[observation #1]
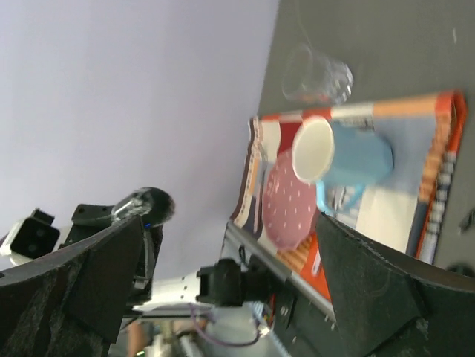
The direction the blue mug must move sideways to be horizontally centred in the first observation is left.
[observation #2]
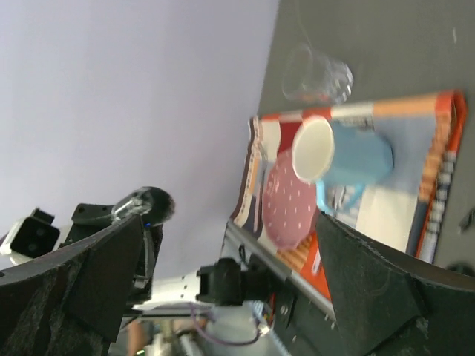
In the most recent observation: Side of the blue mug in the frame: right.
